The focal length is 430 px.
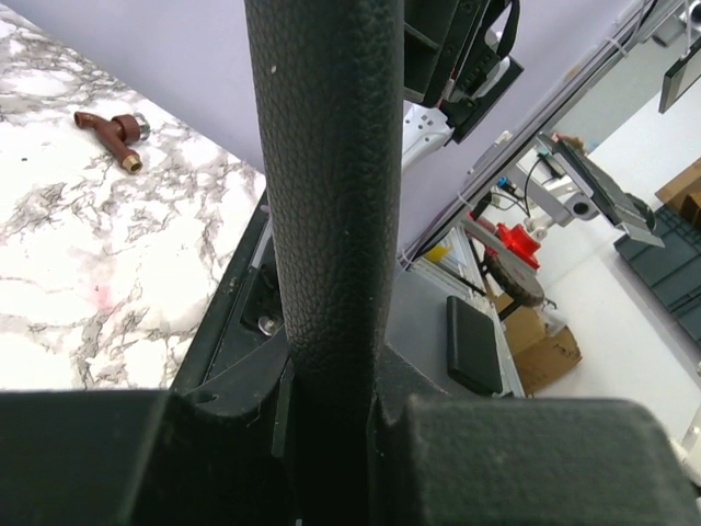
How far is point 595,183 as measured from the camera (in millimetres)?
575

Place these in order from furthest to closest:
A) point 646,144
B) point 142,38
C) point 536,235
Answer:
point 646,144 > point 536,235 > point 142,38

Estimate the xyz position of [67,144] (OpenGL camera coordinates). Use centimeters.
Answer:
(-36.2, 15.7, -53.6)

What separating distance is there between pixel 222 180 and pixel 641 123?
10.280 feet

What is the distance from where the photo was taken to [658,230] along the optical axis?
2280 millimetres

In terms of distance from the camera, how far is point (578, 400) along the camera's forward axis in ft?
0.114

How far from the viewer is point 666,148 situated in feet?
8.326

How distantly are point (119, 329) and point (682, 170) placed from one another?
286.2 cm

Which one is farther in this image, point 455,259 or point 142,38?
point 455,259

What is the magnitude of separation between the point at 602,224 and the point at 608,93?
1.162 meters

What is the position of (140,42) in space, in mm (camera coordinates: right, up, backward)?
(-351, 373, -700)

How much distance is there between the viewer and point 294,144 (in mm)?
70

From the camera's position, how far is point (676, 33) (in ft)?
2.046

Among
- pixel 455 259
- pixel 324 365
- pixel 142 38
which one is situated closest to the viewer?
pixel 324 365

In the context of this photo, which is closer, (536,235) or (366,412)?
(366,412)

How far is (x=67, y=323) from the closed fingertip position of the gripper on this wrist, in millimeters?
349

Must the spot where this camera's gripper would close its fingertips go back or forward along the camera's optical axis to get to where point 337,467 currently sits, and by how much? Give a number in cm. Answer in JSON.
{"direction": "back", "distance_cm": 5.0}

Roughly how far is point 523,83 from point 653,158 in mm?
2466

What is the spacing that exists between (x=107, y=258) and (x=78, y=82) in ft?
1.144

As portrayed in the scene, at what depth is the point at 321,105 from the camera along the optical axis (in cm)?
6.5

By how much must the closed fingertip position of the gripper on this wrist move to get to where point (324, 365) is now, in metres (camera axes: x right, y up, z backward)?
(0.000, -0.002, 0.059)

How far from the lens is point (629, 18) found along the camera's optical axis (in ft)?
2.074

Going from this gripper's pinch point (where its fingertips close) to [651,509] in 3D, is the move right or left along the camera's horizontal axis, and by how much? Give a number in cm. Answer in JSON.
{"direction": "right", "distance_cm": 2.7}

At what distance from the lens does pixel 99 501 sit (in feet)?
0.109

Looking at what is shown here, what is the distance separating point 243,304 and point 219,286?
3.7 centimetres

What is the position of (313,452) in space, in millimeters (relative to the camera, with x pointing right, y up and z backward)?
(-9, -43, -100)

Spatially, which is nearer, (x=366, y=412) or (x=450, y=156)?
(x=366, y=412)
